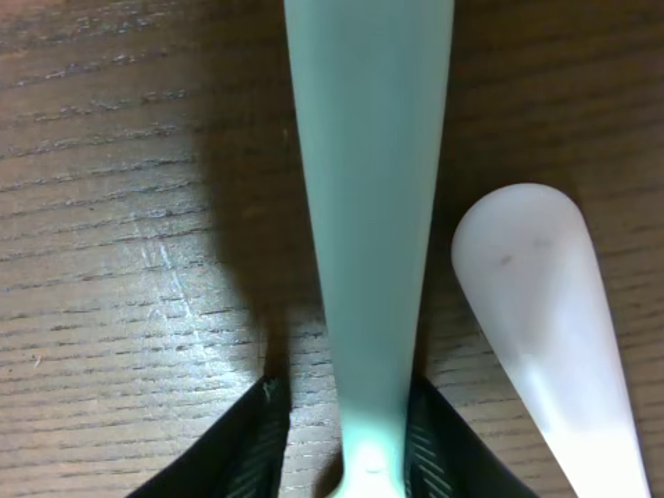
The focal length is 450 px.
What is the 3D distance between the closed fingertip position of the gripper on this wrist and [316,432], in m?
0.010

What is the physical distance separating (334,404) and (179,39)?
0.248ft

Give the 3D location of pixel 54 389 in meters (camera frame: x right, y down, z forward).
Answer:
(-0.059, 0.030, 0.097)

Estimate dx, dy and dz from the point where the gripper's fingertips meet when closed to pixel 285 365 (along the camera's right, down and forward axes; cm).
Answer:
(-1.1, -1.0, -0.2)

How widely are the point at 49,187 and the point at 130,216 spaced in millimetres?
14

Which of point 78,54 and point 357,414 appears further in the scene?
point 357,414

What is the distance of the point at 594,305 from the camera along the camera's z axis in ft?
0.257

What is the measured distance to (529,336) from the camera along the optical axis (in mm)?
80

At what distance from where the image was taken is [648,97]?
6.8 cm

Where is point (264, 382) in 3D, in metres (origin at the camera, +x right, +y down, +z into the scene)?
(-0.013, 0.025, 0.086)

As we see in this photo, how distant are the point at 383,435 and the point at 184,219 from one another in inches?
2.28

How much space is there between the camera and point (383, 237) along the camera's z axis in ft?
0.234

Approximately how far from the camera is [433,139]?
68 mm

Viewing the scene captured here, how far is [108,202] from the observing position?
7.8cm

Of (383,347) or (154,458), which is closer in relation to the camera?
(383,347)

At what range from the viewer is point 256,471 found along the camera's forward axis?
0.238 ft

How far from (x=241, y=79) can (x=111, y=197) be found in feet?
0.100

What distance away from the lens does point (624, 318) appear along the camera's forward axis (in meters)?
0.086

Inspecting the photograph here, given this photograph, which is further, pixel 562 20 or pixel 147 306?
pixel 147 306

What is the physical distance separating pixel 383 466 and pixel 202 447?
4.8 centimetres

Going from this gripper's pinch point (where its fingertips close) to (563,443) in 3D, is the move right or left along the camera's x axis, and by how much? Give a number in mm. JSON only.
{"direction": "right", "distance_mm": 47}

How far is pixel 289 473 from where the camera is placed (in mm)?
107

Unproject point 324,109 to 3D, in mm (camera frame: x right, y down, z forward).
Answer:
(-1, -20, 64)

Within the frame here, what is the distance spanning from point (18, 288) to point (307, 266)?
0.055 meters
